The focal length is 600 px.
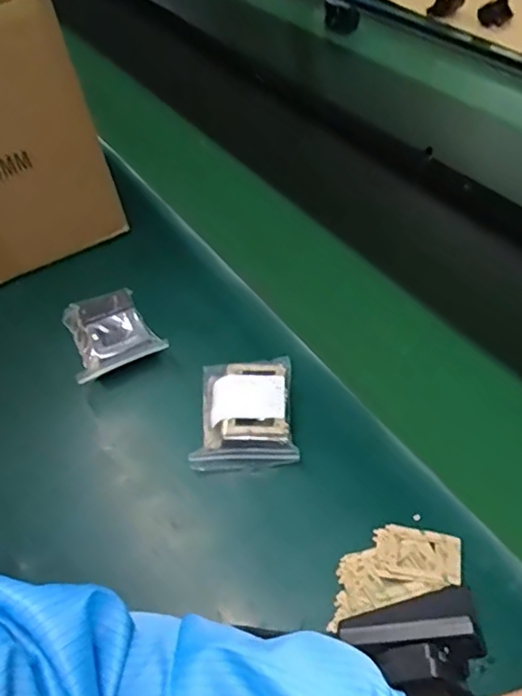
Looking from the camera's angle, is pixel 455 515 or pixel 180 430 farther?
pixel 180 430

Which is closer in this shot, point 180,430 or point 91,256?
point 180,430

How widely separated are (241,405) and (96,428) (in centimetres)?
14.6

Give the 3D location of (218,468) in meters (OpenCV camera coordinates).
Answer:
(-0.035, 0.099, 0.487)

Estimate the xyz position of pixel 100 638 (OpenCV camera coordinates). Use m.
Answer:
(-0.084, 0.154, 0.311)

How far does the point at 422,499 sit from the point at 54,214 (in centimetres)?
97.0

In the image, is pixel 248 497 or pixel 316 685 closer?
pixel 316 685

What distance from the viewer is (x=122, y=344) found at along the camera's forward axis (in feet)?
1.922

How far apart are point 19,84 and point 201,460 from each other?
0.550 metres

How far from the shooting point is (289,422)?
49.7 cm

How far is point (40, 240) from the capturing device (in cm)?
121.6

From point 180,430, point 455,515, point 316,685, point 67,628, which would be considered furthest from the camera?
point 180,430

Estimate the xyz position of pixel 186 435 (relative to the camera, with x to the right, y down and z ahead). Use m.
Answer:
(-0.064, 0.077, 0.516)

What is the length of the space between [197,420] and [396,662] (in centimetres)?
29.5

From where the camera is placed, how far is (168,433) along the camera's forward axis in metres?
0.522

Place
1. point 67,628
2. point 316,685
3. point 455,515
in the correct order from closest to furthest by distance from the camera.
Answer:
point 316,685 < point 67,628 < point 455,515

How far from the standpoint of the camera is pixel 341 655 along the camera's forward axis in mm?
273

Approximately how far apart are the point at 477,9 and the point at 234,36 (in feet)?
1.957

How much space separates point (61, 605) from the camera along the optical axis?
29.8 cm

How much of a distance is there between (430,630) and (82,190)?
108.8 centimetres

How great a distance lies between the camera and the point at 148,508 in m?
0.482

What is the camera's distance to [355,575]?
41.3cm

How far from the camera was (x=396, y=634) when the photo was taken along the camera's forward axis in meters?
0.283
